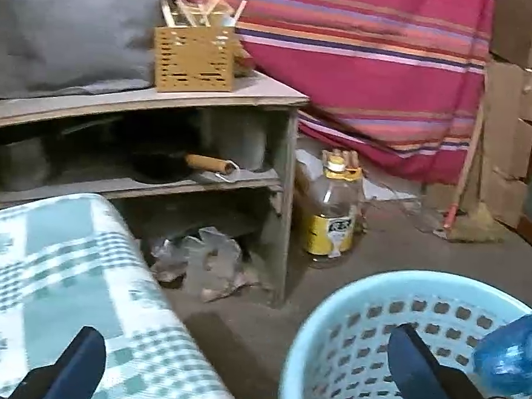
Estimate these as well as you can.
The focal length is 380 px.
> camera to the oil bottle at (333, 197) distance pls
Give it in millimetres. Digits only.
1071
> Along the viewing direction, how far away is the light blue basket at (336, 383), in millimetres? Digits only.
318
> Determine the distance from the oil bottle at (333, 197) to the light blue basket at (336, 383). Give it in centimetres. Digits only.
80.9
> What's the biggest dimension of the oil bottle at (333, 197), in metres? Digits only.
0.348
